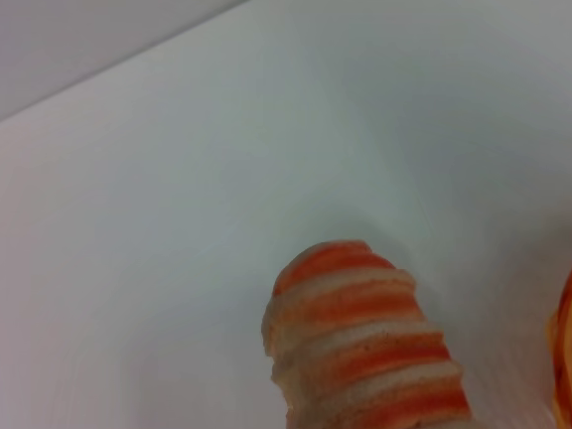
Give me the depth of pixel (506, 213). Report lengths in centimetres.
It's 28 centimeters away.
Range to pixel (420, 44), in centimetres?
33 centimeters, roughly.
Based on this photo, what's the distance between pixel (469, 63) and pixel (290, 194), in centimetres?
I get 12 centimeters.
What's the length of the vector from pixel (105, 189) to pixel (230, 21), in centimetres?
My estimate is 12 centimeters.
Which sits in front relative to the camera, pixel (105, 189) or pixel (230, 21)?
Going with pixel (105, 189).
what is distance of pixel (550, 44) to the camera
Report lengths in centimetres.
Depth: 33 centimeters.
